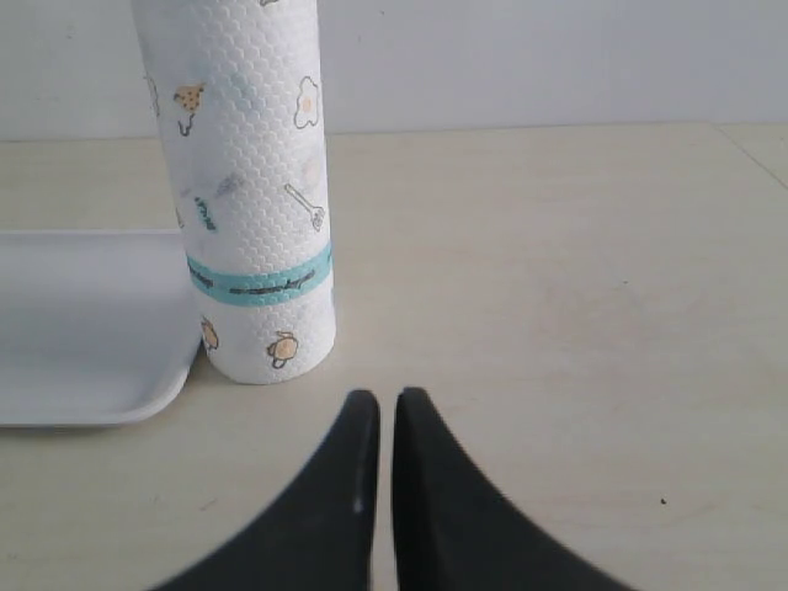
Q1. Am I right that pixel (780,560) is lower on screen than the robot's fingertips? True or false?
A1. True

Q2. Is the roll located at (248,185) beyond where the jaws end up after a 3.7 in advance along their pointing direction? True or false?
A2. True

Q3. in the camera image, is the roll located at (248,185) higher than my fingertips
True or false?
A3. True

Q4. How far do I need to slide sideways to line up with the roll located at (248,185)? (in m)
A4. 0.067 left

